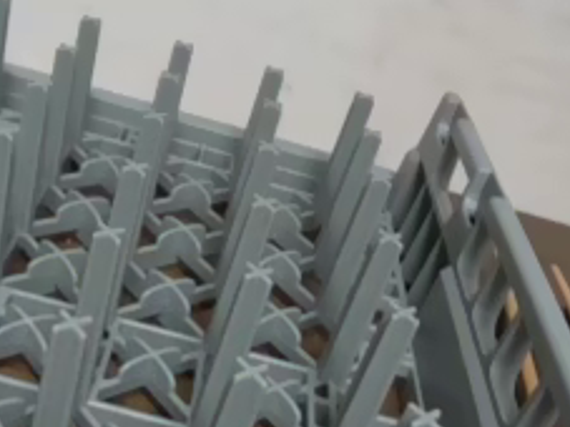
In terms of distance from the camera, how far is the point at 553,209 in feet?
2.106

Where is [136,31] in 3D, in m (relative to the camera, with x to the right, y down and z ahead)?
(-0.108, -0.129, 0.585)

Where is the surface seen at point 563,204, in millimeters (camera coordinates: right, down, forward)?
(207, -5, 641)

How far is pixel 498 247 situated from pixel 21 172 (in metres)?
0.218

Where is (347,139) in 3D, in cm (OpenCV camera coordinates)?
(3.4, -4.2, 48.5)

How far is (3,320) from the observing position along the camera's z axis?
335mm

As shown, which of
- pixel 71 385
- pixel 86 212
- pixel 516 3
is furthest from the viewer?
pixel 516 3

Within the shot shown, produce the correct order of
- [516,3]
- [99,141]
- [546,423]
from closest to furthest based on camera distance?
[546,423] < [99,141] < [516,3]

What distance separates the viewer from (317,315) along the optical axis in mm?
410

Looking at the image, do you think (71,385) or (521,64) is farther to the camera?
(521,64)

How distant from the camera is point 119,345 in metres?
0.343

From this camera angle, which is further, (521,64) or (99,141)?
(521,64)

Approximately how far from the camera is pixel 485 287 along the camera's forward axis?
35.6 cm

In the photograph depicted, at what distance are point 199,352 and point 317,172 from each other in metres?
0.214

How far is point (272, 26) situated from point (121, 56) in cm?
11.1

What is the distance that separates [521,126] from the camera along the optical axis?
0.614 meters

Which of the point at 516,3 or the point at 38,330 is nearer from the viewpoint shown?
the point at 38,330

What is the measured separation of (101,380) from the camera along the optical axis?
1.051 feet

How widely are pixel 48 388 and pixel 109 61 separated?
15.81 inches

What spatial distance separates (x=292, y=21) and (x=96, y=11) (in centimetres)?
13.9

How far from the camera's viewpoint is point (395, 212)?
0.520 metres

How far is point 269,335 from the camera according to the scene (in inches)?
15.01

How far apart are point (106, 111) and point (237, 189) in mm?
109
